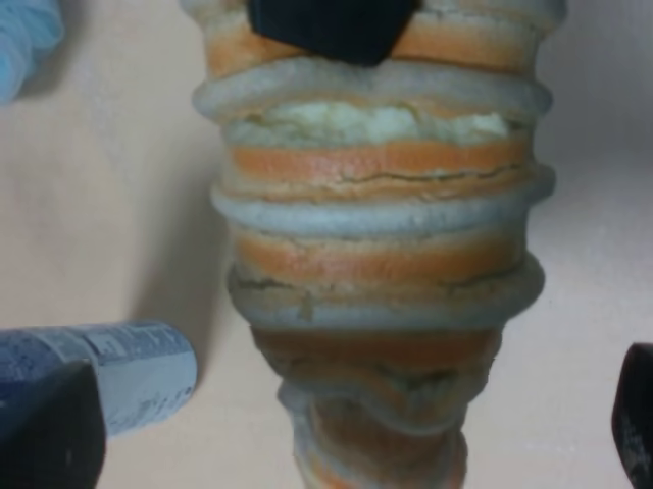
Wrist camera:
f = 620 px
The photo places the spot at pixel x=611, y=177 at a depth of 10 inches.
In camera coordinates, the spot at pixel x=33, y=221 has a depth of 15 inches.
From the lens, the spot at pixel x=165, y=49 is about 14 inches away.
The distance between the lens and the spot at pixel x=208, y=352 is 12 inches.
